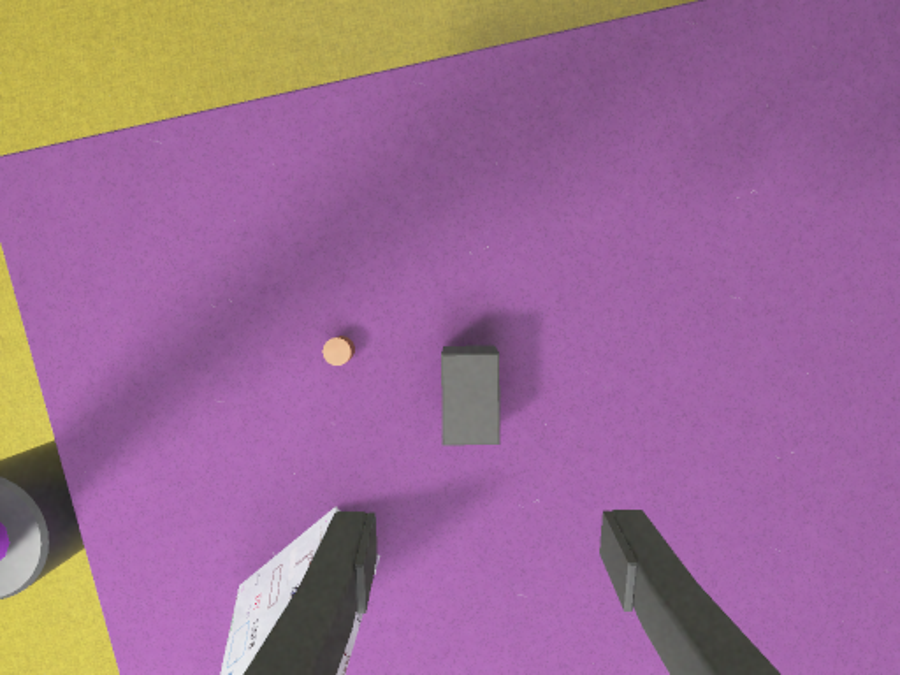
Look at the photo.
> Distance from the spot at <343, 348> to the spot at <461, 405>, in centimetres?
8.7
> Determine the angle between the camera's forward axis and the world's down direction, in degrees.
5
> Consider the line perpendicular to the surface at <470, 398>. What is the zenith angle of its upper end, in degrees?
0
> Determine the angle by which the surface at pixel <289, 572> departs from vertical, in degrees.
20
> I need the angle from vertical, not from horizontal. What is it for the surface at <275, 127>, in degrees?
90
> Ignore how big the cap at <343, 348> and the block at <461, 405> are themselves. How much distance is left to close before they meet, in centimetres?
6.0
